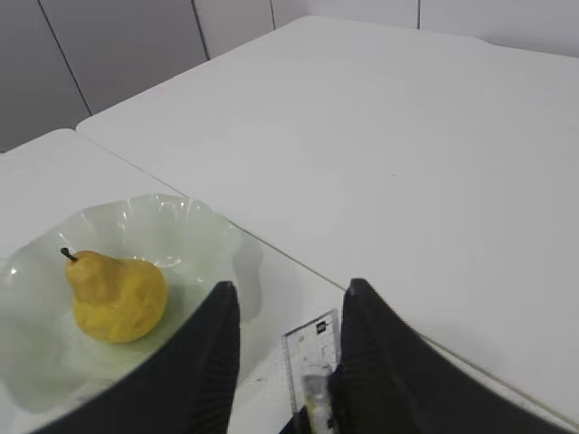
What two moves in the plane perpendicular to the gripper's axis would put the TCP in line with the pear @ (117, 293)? 13.2 cm left; 14.2 cm down
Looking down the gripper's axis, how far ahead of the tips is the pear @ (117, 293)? Approx. 19.7 cm
